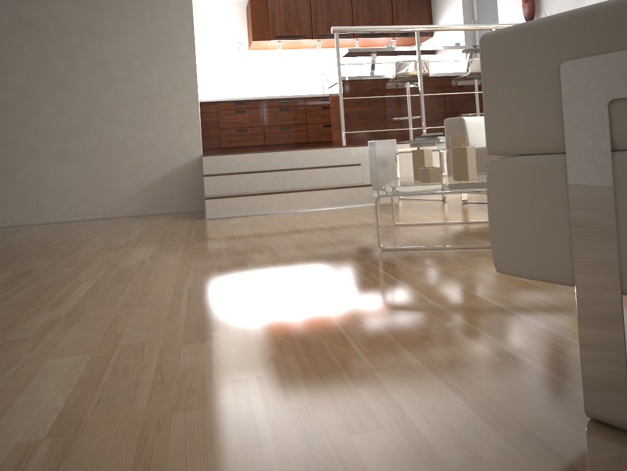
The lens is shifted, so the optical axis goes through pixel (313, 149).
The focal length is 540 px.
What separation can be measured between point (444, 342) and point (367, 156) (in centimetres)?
364

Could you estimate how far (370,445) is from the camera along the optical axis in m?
0.73

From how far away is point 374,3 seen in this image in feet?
25.8

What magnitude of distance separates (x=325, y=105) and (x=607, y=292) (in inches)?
277

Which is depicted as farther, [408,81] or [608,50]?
[408,81]

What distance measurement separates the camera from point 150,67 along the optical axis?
4.36 meters

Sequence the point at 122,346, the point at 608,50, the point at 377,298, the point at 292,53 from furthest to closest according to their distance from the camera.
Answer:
1. the point at 292,53
2. the point at 377,298
3. the point at 122,346
4. the point at 608,50

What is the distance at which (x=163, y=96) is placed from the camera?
4370 millimetres

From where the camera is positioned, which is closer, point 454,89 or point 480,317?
point 480,317

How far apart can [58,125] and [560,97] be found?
4.17 m

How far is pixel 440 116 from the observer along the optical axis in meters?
6.23

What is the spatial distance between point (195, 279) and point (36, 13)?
332 cm

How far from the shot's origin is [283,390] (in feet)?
3.00

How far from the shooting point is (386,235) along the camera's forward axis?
2.48 meters

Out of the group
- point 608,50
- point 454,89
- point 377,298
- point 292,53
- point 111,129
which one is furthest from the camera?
point 292,53

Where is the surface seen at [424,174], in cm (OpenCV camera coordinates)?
(46, 10, 221)

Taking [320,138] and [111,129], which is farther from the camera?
[320,138]

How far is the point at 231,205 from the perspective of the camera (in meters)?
3.72

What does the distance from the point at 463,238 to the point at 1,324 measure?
170 centimetres

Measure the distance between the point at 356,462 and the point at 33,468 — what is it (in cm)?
44

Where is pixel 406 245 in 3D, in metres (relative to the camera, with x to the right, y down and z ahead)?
(0.38, 0.39, 2.21)

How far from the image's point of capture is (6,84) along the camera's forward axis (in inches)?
163

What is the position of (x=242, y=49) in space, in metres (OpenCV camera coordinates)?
(-1.08, -1.51, 8.12)
